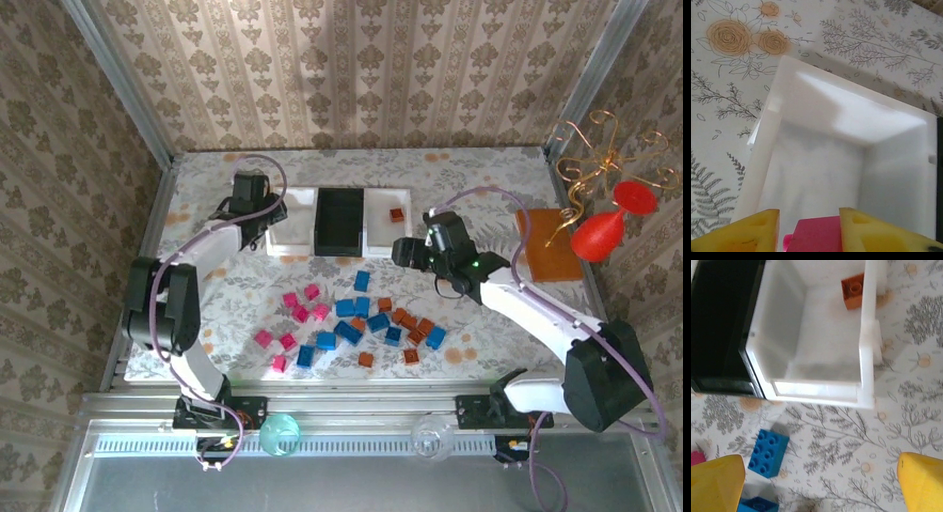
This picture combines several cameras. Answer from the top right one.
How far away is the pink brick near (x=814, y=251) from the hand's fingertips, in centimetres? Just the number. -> 1.2
